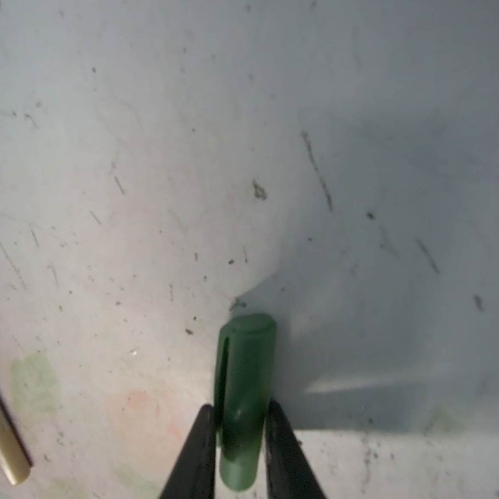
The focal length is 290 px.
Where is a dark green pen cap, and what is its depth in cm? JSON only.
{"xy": [247, 333], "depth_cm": 8.0}
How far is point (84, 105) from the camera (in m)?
0.083
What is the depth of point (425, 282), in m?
0.069
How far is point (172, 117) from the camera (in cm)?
7.6
